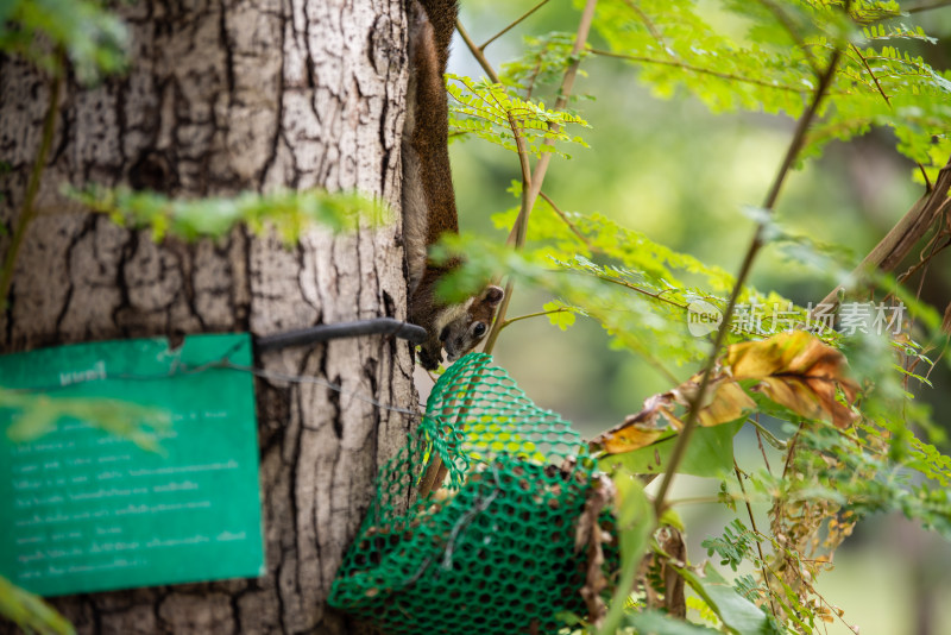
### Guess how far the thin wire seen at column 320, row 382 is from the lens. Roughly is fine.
1064 mm.

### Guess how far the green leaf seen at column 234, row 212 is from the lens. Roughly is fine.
810 mm.

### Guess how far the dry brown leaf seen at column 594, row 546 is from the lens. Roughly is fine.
1012 mm.

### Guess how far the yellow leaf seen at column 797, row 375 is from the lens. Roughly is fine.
1136 mm.

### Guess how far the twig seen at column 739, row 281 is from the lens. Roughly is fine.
921 mm.

